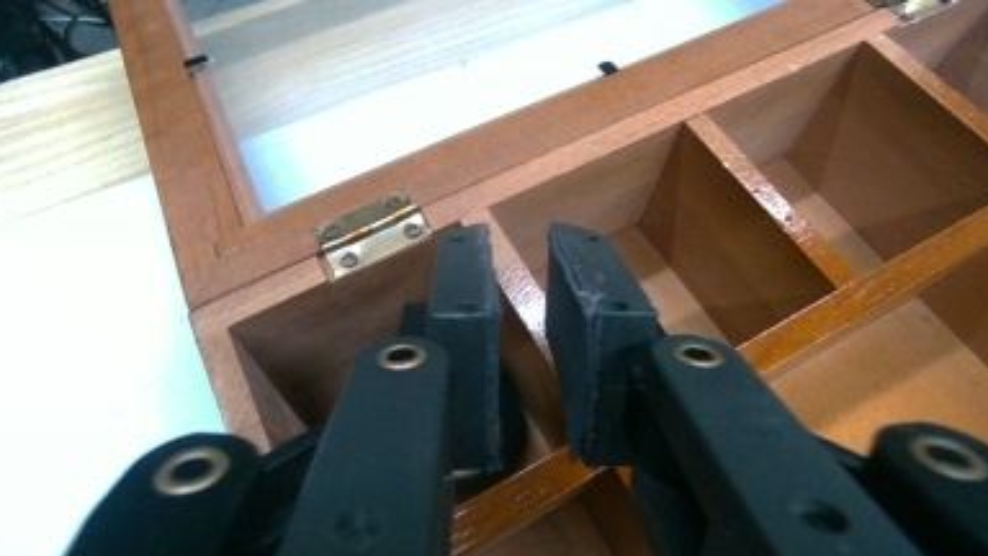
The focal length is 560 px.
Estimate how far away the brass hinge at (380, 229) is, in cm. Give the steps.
Actual size ≈ 2.6 cm
Edge pixels: (322, 255), (421, 212)
Size in pixels = √((421 − 322)² + (255 − 212)²) = 108 px
Depth = focal length × actual size / size in pixels = 560 × 2.6 / 108 = 13.5 cm
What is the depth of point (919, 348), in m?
0.17
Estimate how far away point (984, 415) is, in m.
0.16
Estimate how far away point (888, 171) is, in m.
0.17
